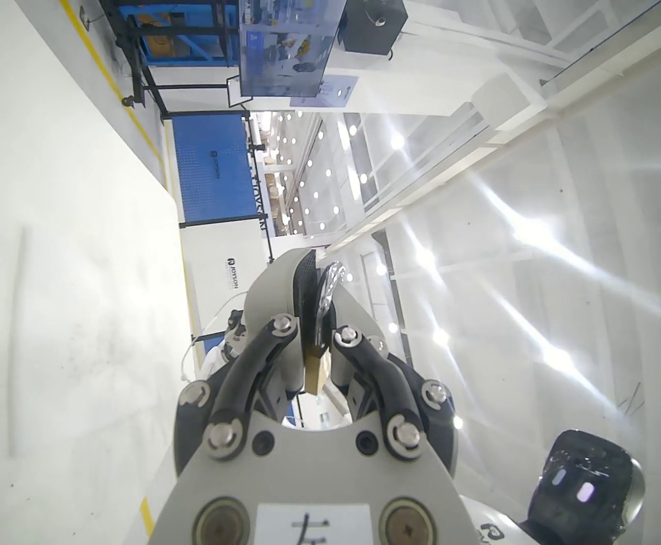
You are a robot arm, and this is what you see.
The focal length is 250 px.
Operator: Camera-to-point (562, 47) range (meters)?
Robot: 3.94
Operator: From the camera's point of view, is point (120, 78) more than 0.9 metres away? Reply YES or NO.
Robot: YES.
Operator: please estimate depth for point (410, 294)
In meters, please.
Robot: 7.53
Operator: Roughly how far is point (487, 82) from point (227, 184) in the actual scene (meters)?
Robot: 4.34
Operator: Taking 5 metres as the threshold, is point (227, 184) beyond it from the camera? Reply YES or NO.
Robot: NO.
